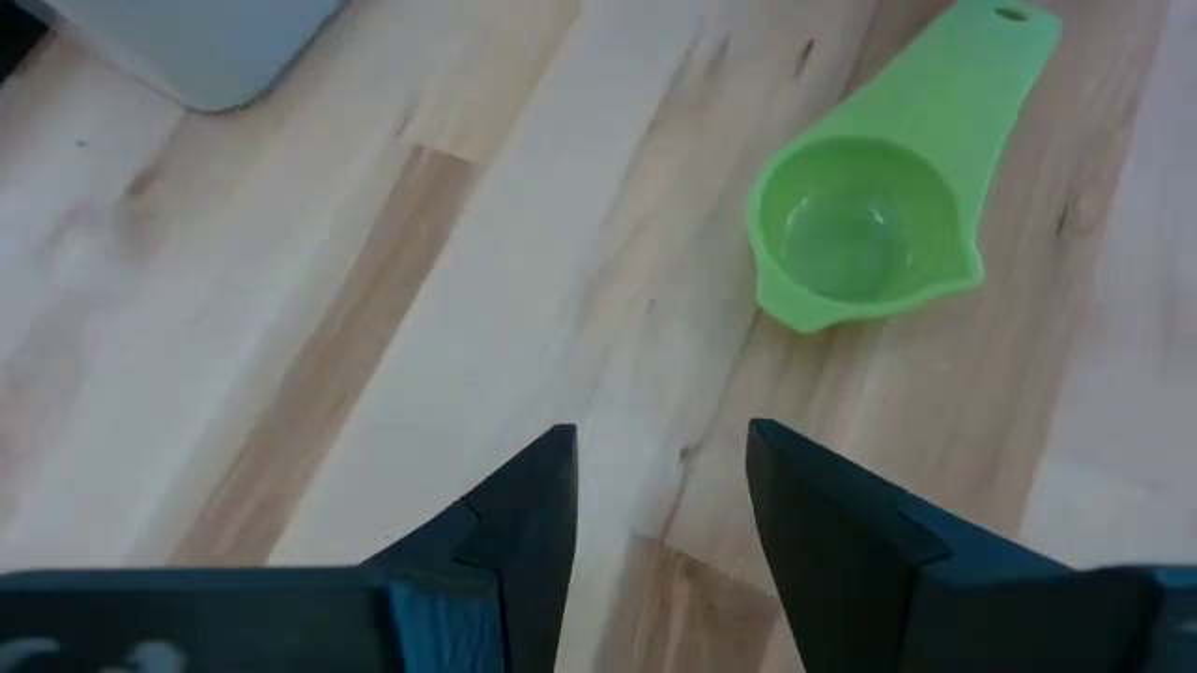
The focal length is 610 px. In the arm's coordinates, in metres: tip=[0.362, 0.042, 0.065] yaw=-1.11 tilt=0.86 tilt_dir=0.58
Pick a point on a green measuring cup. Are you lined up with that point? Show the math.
Green measuring cup: at (866, 202)
Going straight down, the gripper lands at: (671, 513)
Gap right in the image: about 0.058 m
Gap up in the image: about 0.076 m
Image right, in the arm's axes = (cos(yaw), sin(yaw)) = (cos(-1.11), sin(-1.11)) = (0.445, -0.896)
Image up, in the arm's axes = (-sin(yaw), cos(yaw)) = (0.896, 0.445)
Move = gap right * image right + gap up * image up = 0.058 * (0.445, -0.896) + 0.076 * (0.896, 0.445) = (0.094, -0.018) m
Target = tip + move = (0.362, 0.042) + (0.094, -0.018) = (0.456, 0.024) m
Length of the move = sqrt(0.094^2 + (-0.018)^2) = 0.096 m
Lined up (within 0.02 m)? 0.096 >= 0.02, so no
